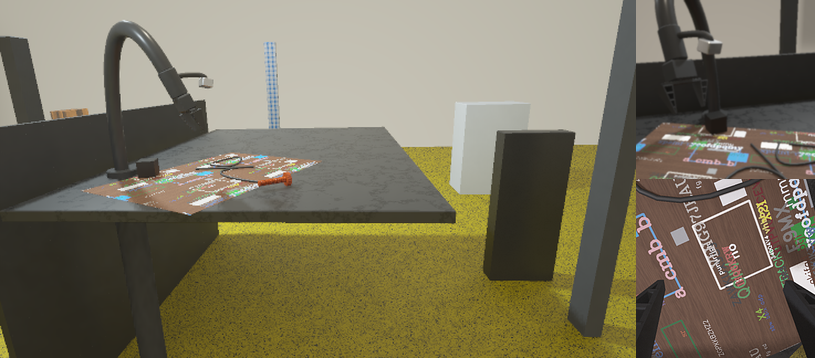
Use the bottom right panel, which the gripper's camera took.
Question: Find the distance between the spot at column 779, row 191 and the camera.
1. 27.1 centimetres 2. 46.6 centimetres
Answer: 1

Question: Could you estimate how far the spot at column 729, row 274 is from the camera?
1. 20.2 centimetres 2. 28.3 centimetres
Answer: 2

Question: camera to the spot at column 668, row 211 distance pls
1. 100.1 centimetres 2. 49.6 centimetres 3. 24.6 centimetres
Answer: 3

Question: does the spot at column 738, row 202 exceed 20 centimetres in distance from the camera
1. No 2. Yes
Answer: 2

